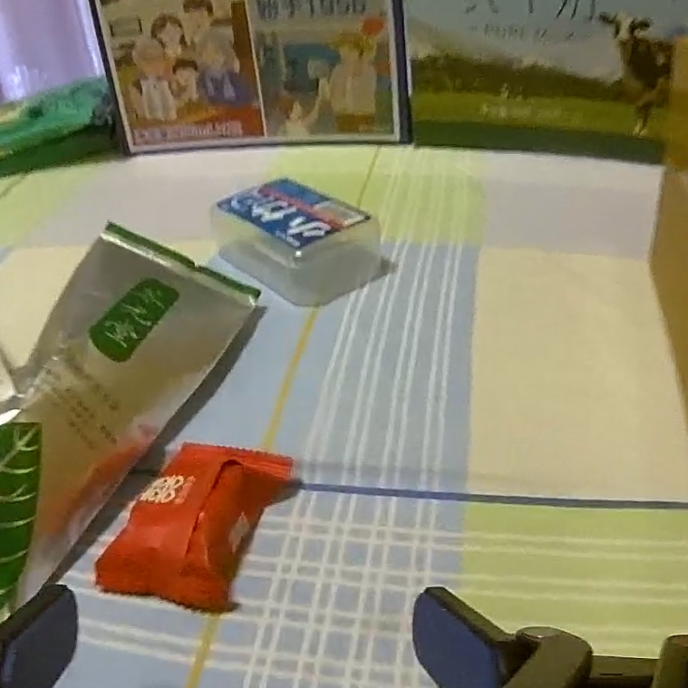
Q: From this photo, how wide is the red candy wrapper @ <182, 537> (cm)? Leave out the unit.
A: 3.9
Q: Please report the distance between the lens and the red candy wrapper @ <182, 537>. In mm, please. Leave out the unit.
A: 216
